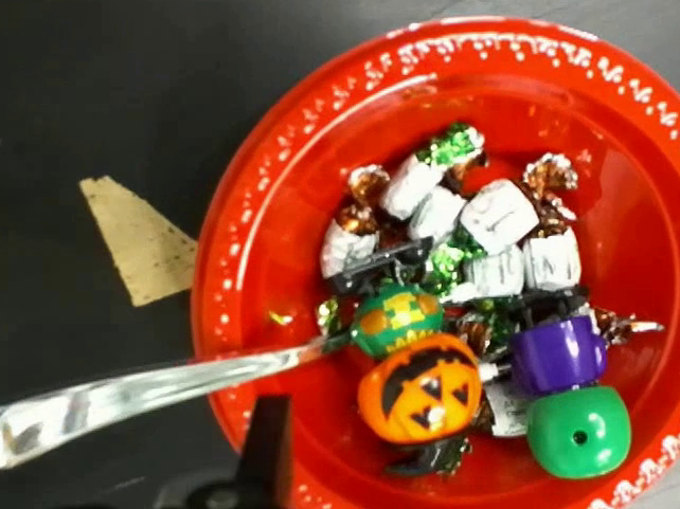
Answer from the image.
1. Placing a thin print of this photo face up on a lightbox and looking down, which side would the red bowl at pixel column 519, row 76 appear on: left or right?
Right.
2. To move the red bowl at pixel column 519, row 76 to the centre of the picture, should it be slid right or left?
Left.
